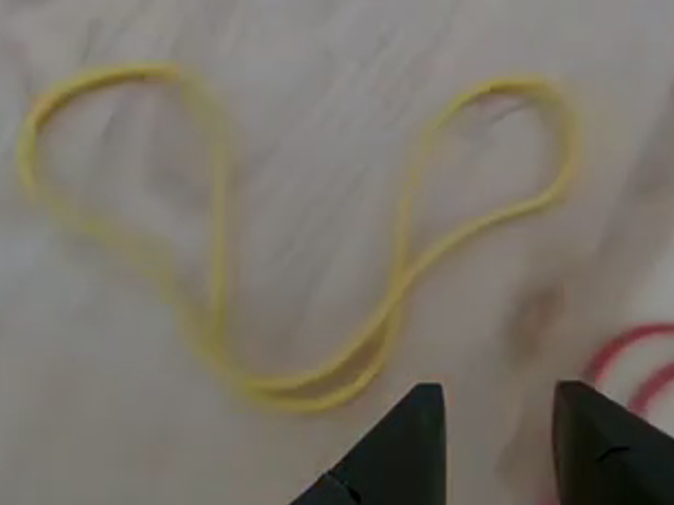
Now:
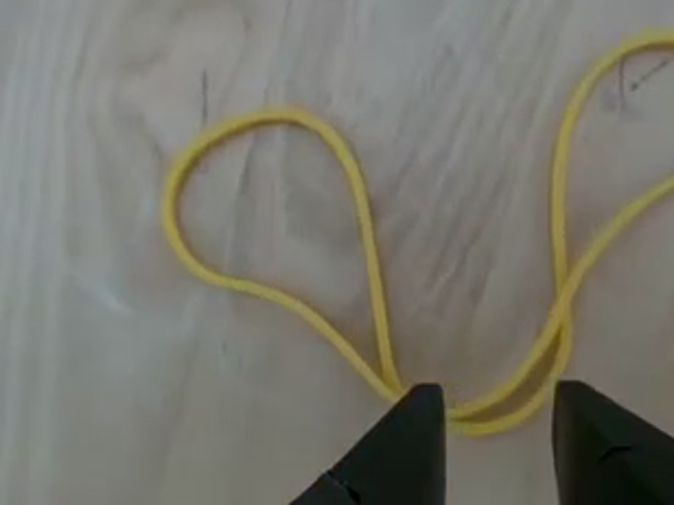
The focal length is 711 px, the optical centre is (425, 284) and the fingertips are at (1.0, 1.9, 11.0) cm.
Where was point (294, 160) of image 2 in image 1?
[164, 118]
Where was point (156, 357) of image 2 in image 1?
out of view
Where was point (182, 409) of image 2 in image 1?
out of view
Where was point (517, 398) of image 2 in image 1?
[337, 382]
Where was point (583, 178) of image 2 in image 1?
[431, 191]
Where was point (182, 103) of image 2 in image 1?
[64, 43]
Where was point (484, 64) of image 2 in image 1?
[360, 73]
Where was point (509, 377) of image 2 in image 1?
[332, 359]
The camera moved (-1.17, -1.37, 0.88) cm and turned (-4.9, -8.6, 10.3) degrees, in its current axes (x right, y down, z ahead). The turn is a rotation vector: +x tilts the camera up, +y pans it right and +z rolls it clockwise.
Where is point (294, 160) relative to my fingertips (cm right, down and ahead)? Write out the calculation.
In image 1: (164, 118)
Lens distortion: small
Corrected for the turn = (164, 118) rotated by (4.9, 8.6, -10.3) degrees = (245, 101)
Shift in y = 101 - 160 = -59 px
Pixels from centre = 101 - 284 = -183 px
Depth = (focal length * move down - pixels from centre * move ahead) / shift = (711 * (-1.37) - (-183) * 0.88) / (-59) = (-974.07 - (-161.04)) / (-59) = -813.03 / (-59) = 13.8 cm
Right of the camera = (x - centre x) * depth / focal length = (294 - 425) * 13.8 / 711 = -2.5 cm
Down from the camera = (y - centre y) * depth / focal length = (160 - 284) * 13.8 / 711 = -2.4 cm
Offset = (right, down, depth) - fingertips = (-2.5, -2.4, 13.8) - (1.0, 1.9, 11.0) = (-3.5, -4.3, 2.8) cm
Between the fingers? no
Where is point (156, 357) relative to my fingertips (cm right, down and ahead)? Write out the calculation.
In image 1: out of view, so can't triangulate
Estimated depth ≈ 14.4 cm
Right of the camera = (x - centre x) * depth / focal length = (156 - 425) * 14.4 / 711 = -5.4 cm
Down from the camera = (y - centre y) * depth / focal length = (357 - 284) * 14.4 / 711 = 1.5 cm
Offset = (right, down, depth) - fingertips = (-5.4, 1.5, 14.4) - (1.0, 1.9, 11.0) = (-6.4, -0.4, 3.4) cm
Between the fingers? no
